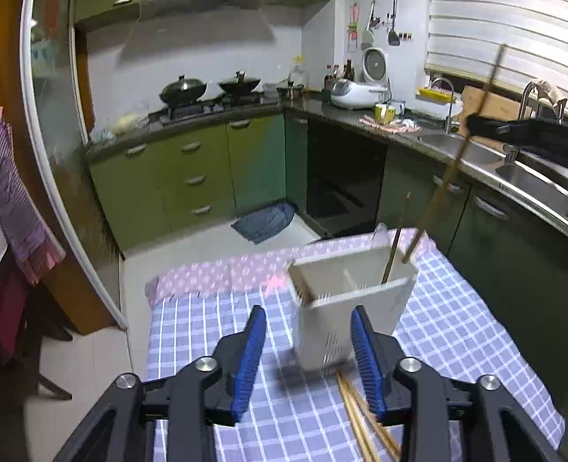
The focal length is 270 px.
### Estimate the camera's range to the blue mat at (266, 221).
Approximately 199.4 centimetres.

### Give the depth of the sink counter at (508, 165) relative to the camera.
I'd say 82.3 centimetres.

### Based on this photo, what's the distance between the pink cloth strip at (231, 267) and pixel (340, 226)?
approx 112.7 centimetres

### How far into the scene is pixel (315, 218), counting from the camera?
Looks like 182.6 centimetres.

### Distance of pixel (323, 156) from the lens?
That's 148.6 centimetres.

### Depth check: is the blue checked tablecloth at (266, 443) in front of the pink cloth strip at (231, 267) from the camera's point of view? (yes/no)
Yes

